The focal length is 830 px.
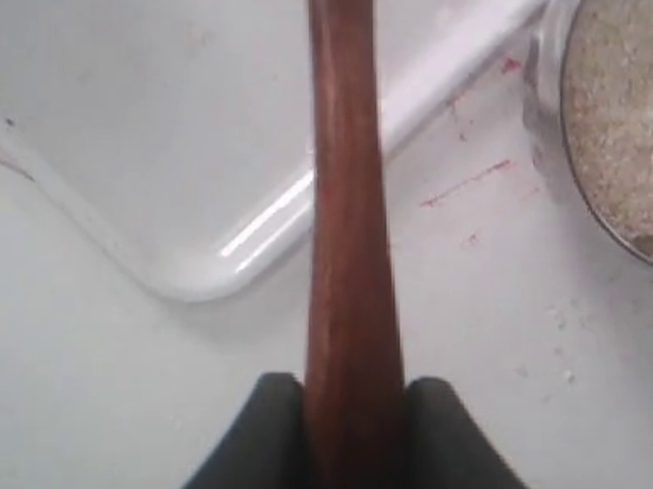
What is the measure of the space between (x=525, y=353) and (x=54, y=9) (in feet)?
0.784

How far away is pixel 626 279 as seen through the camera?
386 mm

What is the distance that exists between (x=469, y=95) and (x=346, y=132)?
25.9 centimetres

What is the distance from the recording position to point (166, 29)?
0.315 meters

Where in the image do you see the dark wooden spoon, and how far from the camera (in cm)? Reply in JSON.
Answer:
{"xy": [345, 188], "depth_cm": 10.3}

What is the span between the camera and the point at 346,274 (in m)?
0.102

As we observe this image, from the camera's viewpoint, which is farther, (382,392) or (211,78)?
(211,78)

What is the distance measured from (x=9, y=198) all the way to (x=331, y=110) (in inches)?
8.93

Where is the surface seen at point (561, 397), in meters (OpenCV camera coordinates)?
(0.108, 0.070, 0.378)

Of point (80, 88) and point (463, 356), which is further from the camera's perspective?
point (463, 356)

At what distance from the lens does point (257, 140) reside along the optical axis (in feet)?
1.074

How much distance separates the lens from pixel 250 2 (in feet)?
1.065

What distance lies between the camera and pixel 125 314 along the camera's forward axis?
0.315m

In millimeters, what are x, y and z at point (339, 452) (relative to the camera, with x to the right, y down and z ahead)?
(2, 25, 100)

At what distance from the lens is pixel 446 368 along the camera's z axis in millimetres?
360

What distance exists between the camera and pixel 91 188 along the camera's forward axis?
1.015ft

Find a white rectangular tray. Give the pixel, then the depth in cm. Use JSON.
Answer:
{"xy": [108, 71], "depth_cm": 30.9}

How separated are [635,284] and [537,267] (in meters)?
0.054
